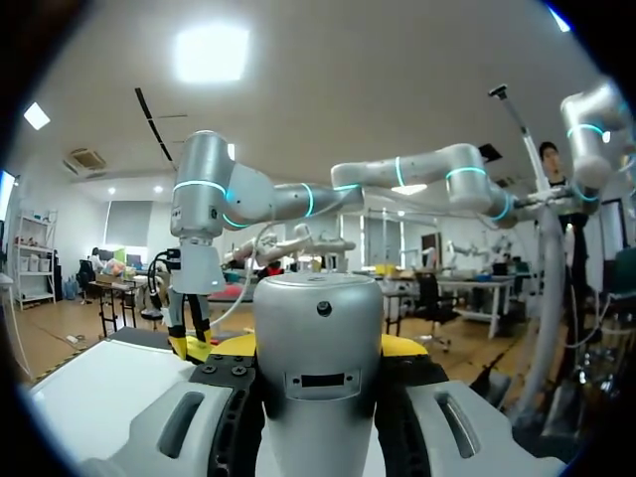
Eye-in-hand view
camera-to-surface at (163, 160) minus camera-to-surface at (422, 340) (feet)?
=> about 1.2 feet
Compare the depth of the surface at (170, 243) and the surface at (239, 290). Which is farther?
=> the surface at (170, 243)
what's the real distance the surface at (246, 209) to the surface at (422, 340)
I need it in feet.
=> about 8.6 feet
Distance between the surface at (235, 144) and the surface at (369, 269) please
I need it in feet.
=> about 13.0 feet
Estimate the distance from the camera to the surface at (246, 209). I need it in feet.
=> about 1.3 feet
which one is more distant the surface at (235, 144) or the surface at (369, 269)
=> the surface at (369, 269)
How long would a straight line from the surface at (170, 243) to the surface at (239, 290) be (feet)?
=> about 12.0 feet
